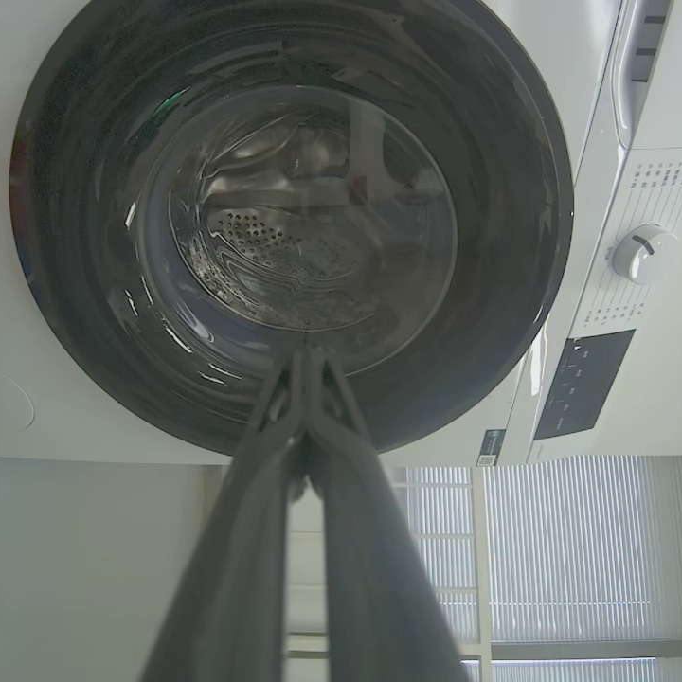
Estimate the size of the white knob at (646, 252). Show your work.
Actual size ~ 5.5 cm
Edges: (631, 280), (661, 228)
Apparent size = sqrt((661 - 631)**2 + (280 - 228)**2) = 60 px
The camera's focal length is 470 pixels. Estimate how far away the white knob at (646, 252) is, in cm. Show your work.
Depth = focal length * actual size / apparent size = 470 * 5.5 / 60 = 43.1 cm
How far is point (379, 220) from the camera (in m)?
0.460
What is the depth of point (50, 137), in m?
0.370
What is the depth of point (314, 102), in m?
0.397
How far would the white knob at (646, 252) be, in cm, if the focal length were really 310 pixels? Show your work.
Depth = focal length * actual size / apparent size = 310 * 5.5 / 60 = 28.4 cm
